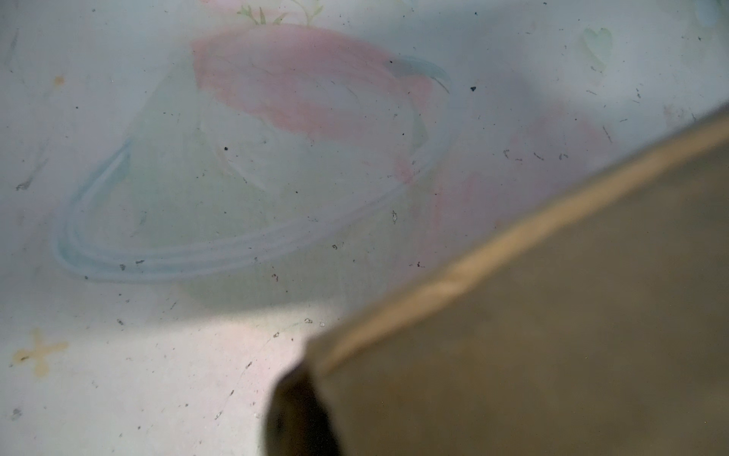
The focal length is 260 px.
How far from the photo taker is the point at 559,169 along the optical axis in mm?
219

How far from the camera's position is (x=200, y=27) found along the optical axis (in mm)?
170

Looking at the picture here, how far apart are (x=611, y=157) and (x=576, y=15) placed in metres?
0.13

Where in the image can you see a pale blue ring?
(158,270)

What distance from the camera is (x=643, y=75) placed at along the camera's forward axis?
0.807 ft

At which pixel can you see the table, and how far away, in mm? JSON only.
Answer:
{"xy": [118, 394], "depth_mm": 146}

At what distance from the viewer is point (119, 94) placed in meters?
0.16

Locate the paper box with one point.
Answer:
[553,336]

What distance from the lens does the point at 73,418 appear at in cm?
14.2

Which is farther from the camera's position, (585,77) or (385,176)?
(585,77)

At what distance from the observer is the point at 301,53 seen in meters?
0.18

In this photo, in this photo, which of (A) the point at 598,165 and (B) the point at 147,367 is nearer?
(B) the point at 147,367

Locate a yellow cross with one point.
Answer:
[39, 355]

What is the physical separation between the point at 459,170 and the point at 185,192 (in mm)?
193

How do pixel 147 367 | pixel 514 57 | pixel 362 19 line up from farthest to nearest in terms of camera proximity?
pixel 514 57, pixel 362 19, pixel 147 367

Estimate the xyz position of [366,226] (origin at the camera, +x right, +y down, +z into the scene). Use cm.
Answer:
(0.8, -1.5, 18.1)

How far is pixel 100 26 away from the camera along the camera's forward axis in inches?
6.25

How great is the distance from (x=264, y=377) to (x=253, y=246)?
0.08 metres

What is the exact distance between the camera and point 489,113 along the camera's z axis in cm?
20.9

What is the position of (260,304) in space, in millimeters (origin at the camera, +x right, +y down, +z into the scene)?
(-60, 33, 164)

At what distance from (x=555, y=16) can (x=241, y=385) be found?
0.38m
